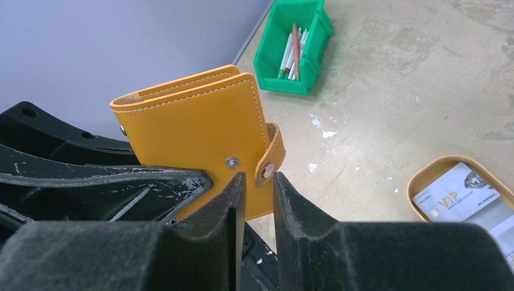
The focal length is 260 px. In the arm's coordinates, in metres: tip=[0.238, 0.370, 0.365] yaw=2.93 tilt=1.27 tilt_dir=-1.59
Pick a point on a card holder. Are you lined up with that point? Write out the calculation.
Card holder: at (191, 120)
Going straight down, the gripper lands at: (270, 180)
Offset right in the image ≈ -0.021 m
Offset up in the image ≈ 0.027 m
Image right, in the arm's axes = (cos(yaw), sin(yaw)) = (cos(2.93), sin(2.93)) = (-0.978, 0.210)
Image up, in the arm's axes = (-sin(yaw), cos(yaw)) = (-0.210, -0.978)
Move = offset right × image right + offset up × image up = -0.021 × (-0.978, 0.210) + 0.027 × (-0.210, -0.978) = (0.015, -0.031) m
Target = tip + move = (0.238, 0.370) + (0.015, -0.031) = (0.253, 0.339) m
Distance to move = √(0.015² + (-0.031)²) = 0.034 m
Lined up (within 0.02 m)? 0.034 ≥ 0.02, so no
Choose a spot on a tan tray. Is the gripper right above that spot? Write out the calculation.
Tan tray: at (443, 163)
Going straight down, the gripper lands at: (270, 180)
Offset right in the image ≈ 0.105 m
Offset up in the image ≈ 0.065 m
Image right, in the arm's axes = (cos(yaw), sin(yaw)) = (cos(2.93), sin(2.93)) = (-0.978, 0.210)
Image up, in the arm's axes = (-sin(yaw), cos(yaw)) = (-0.210, -0.978)
Move = offset right × image right + offset up × image up = 0.105 × (-0.978, 0.210) + 0.065 × (-0.210, -0.978) = (-0.116, -0.042) m
Target = tip + move = (0.238, 0.370) + (-0.116, -0.042) = (0.122, 0.328) m
Distance to move = √((-0.116)² + (-0.042)²) = 0.123 m
Lined up (within 0.02 m)? 0.123 ≥ 0.02, so no
